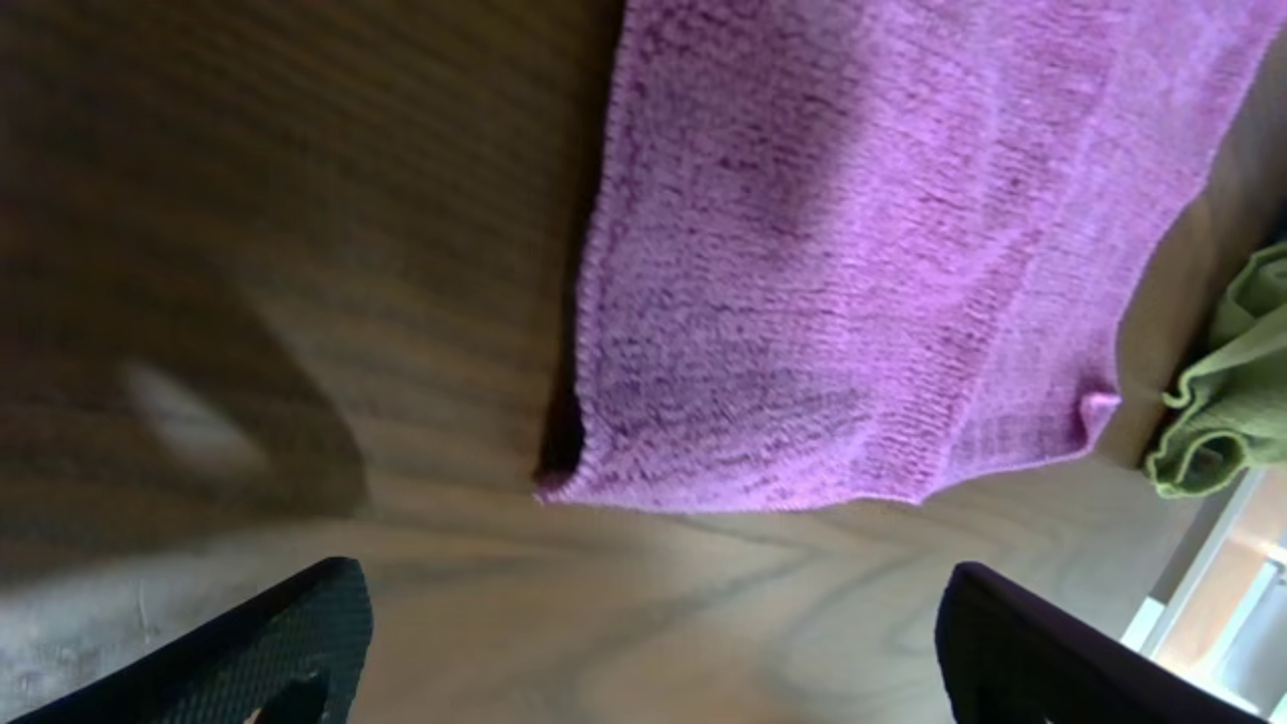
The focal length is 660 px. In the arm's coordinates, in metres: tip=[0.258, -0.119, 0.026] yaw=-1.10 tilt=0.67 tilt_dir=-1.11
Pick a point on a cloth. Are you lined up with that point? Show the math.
Cloth: at (905, 169)
Where the gripper would land, going straight down: (511, 463)
Offset right in the picture ≈ 0.101 m
Offset up in the picture ≈ 0.046 m
Picture right, in the arm's axes = (cos(yaw), sin(yaw)) = (cos(-1.10), sin(-1.10)) = (0.454, -0.891)
Picture up, in the arm's axes = (-sin(yaw), cos(yaw)) = (0.891, 0.454)
Move = offset right × picture right + offset up × picture up = 0.101 × (0.454, -0.891) + 0.046 × (0.891, 0.454) = (0.087, -0.069) m
Target = tip + move = (0.258, -0.119) + (0.087, -0.069) = (0.345, -0.188) m
Length of the move = √(0.087² + (-0.069)²) = 0.111 m
Lined up (within 0.02 m)? 0.111 ≥ 0.02, so no
